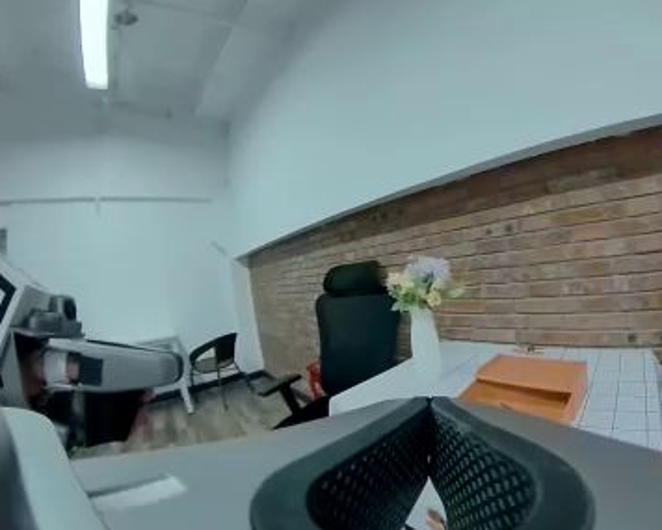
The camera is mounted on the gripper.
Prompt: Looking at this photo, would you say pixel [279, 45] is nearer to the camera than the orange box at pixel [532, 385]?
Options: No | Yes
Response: No

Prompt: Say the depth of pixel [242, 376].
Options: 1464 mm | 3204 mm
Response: 3204 mm

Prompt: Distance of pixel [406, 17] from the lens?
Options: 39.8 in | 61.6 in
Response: 39.8 in

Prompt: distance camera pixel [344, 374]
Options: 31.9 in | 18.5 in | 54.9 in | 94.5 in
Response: 54.9 in

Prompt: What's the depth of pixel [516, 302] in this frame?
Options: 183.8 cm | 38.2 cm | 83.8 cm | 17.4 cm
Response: 83.8 cm

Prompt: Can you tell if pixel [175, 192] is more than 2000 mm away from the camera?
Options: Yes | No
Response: Yes

